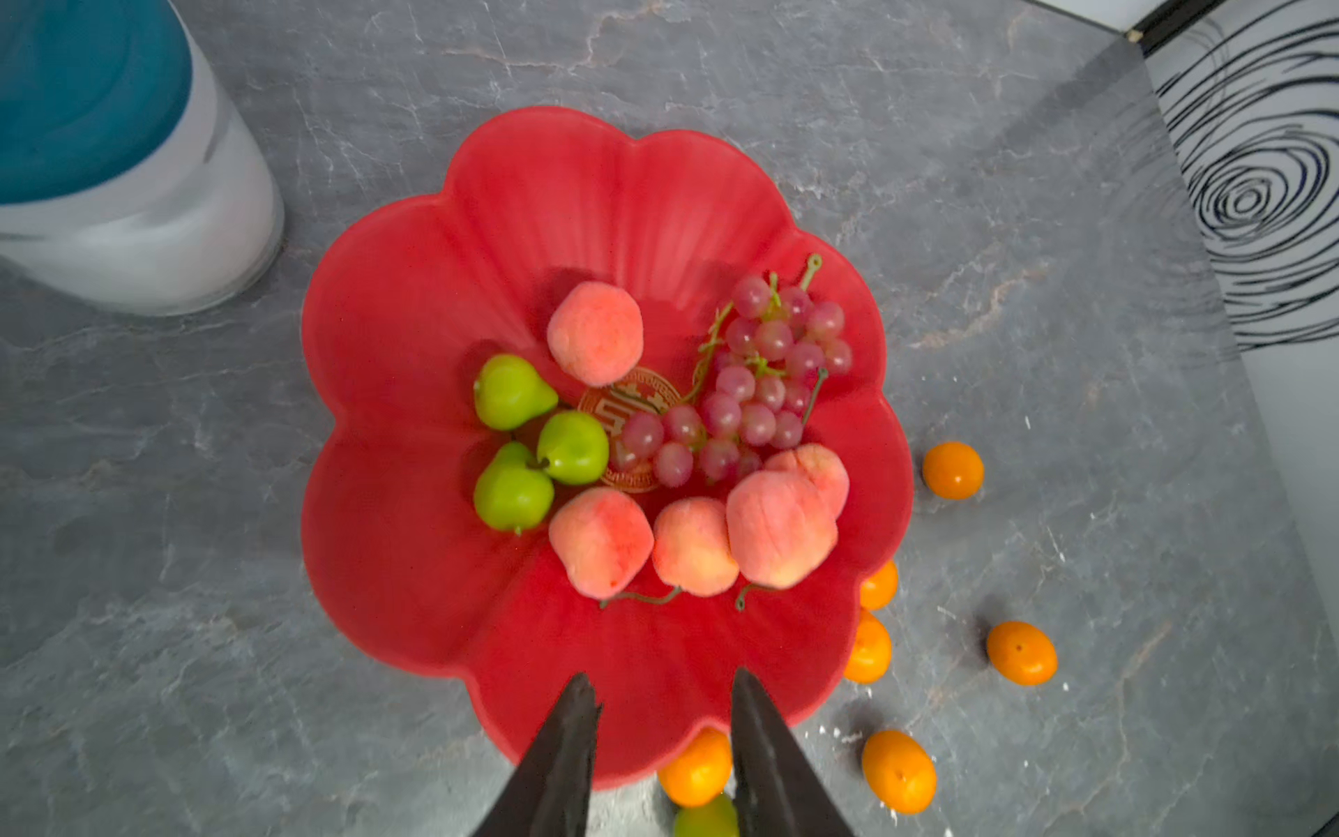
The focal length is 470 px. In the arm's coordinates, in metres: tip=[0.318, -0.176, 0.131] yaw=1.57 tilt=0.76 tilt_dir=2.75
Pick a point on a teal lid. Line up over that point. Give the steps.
Teal lid: pixel (114, 123)
Where the gripper would land: (571, 615)
Error right in the image ≈ -0.134 m
Error up in the image ≈ 0.129 m
Image right, in the arm's axes = (cos(yaw), sin(yaw)) = (cos(1.57), sin(1.57)) = (0.001, 1.000)
Image up, in the arm's axes = (-sin(yaw), cos(yaw)) = (-1.000, 0.001)
Move = error right × image right + error up × image up = -0.134 × (0.001, 1.000) + 0.129 × (-1.000, 0.001) = (-0.129, -0.134) m
New position = tip + move = (0.318, -0.176) + (-0.129, -0.134) = (0.189, -0.310) m
Distance to move = √((-0.129)² + (-0.134)²) = 0.186 m
Already lined up (within 0.02 m)? 0.186 ≥ 0.02, so no
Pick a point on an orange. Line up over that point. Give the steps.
Orange: pixel (899, 774)
Where the gripper would land: (571, 615)
Error right in the image ≈ 0.156 m
Error up in the image ≈ -0.074 m
Image right, in the arm's axes = (cos(yaw), sin(yaw)) = (cos(1.57), sin(1.57)) = (0.001, 1.000)
Image up, in the arm's axes = (-sin(yaw), cos(yaw)) = (-1.000, 0.001)
Move = error right × image right + error up × image up = 0.156 × (0.001, 1.000) + (-0.074) × (-1.000, 0.001) = (0.074, 0.156) m
New position = tip + move = (0.318, -0.176) + (0.074, 0.156) = (0.392, -0.020) m
Distance to move = √(0.074² + 0.156²) = 0.173 m
Already lined up (within 0.02 m)? 0.173 ≥ 0.02, so no
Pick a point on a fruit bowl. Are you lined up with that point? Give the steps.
Fruit bowl: pixel (443, 280)
Where the gripper would land: (571, 615)
Error right in the image ≈ -0.058 m
Error up in the image ≈ 0.124 m
Image right, in the arm's axes = (cos(yaw), sin(yaw)) = (cos(1.57), sin(1.57)) = (0.001, 1.000)
Image up, in the arm's axes = (-sin(yaw), cos(yaw)) = (-1.000, 0.001)
Move = error right × image right + error up × image up = -0.058 × (0.001, 1.000) + 0.124 × (-1.000, 0.001) = (-0.124, -0.058) m
New position = tip + move = (0.318, -0.176) + (-0.124, -0.058) = (0.194, -0.234) m
Distance to move = √((-0.124)² + (-0.058)²) = 0.137 m
Lined up (within 0.02 m)? 0.137 ≥ 0.02, so no
